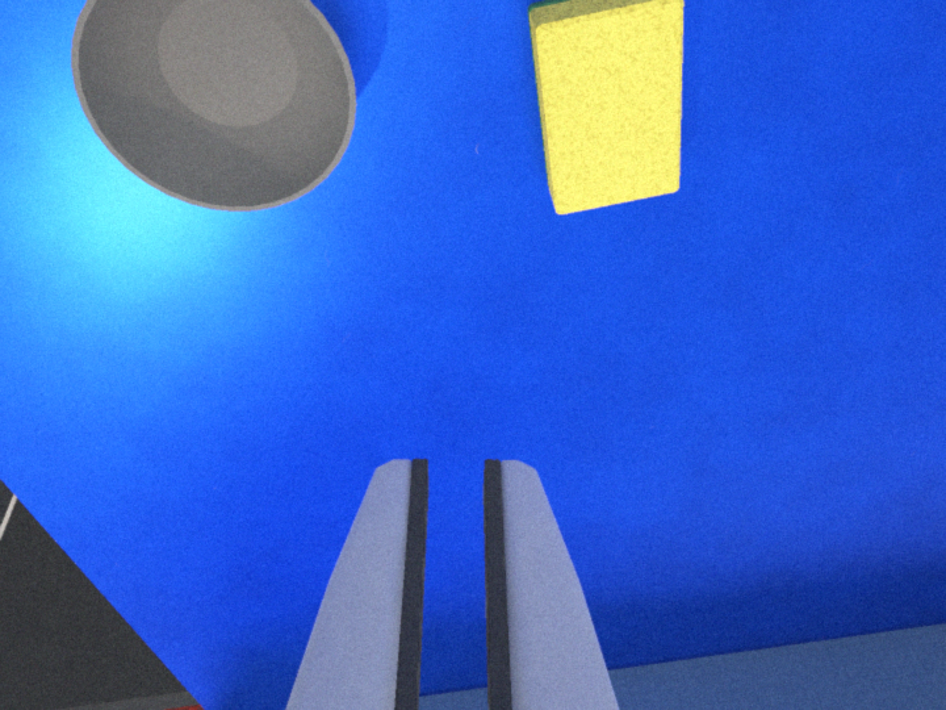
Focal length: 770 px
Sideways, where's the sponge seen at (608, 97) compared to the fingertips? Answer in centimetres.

right: 7.0cm

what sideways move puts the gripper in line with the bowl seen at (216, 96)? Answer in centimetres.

left: 12.1cm

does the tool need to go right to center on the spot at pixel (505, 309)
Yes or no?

yes

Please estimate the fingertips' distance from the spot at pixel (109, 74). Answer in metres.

0.326m

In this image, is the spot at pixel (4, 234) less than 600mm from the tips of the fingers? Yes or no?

yes

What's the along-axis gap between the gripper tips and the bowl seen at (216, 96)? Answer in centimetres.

30.4cm

